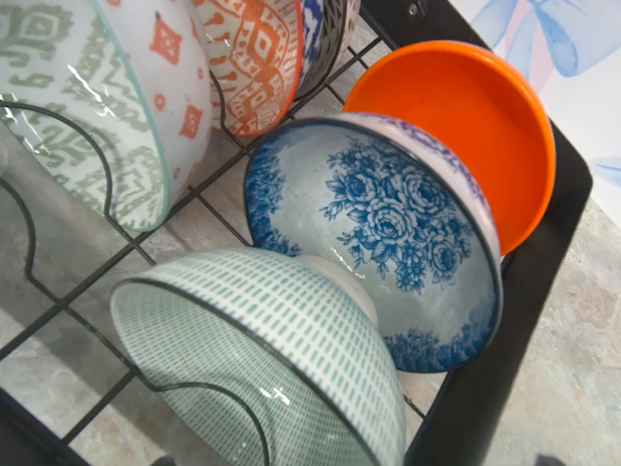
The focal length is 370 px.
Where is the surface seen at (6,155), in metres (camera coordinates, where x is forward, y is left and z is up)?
(0.199, 0.139, 0.032)

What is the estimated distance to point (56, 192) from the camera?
198 millimetres

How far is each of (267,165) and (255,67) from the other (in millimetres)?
83

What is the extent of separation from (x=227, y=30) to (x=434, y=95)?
123 mm

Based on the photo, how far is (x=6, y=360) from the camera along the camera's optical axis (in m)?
0.172

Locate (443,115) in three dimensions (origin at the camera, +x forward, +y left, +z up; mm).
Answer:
(199, -73, 59)

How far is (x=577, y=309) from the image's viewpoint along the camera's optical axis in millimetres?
274

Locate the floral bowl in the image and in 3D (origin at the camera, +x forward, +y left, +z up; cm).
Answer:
(388, 233), at (19.9, -4.3, -0.1)

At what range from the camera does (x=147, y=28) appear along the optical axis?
4.64 inches

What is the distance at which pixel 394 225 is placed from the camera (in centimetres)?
19.5

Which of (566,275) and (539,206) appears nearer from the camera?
(539,206)

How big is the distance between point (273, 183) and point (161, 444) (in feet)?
0.403

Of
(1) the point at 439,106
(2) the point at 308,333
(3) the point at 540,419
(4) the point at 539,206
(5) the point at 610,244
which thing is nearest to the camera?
(2) the point at 308,333

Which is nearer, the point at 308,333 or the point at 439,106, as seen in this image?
the point at 308,333

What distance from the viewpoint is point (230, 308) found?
0.091m

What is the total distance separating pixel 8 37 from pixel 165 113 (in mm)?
106

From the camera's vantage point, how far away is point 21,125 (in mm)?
192

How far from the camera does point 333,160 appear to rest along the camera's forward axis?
186 millimetres
